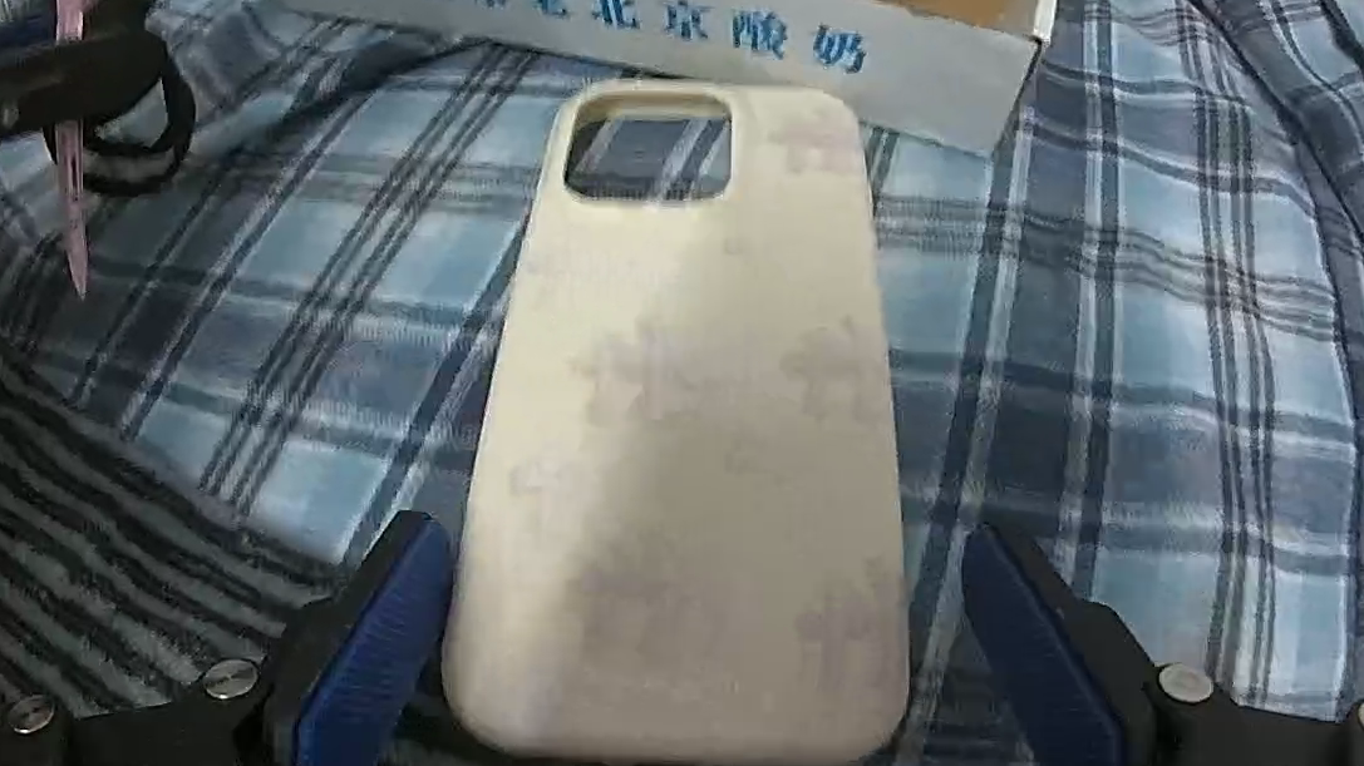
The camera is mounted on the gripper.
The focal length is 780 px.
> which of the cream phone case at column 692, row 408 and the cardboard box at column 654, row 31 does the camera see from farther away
The cardboard box.
